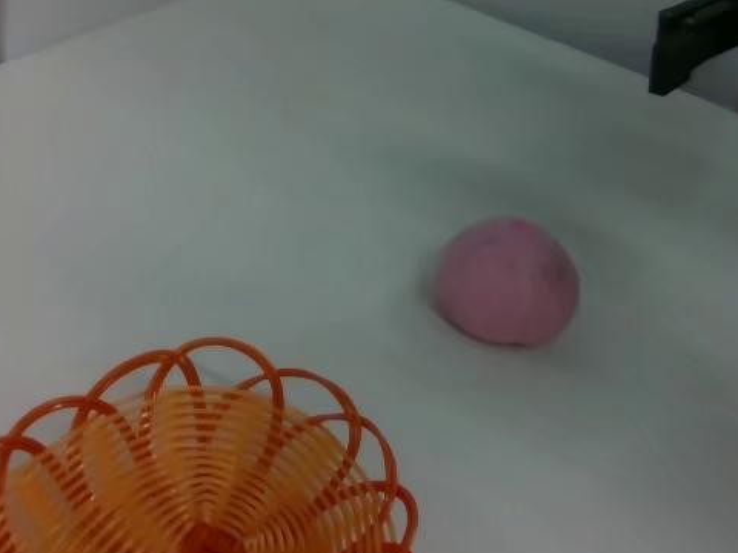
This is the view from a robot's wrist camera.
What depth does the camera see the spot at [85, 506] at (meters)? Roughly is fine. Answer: 0.28 m.
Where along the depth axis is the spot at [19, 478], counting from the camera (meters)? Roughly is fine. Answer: 0.26 m.
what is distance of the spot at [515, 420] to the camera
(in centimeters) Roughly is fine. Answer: 39 cm.
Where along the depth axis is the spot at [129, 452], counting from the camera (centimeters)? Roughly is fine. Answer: 29 cm.
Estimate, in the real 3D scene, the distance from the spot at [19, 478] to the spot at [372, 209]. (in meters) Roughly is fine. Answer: 0.27 m.
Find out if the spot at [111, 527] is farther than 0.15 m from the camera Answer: Yes.
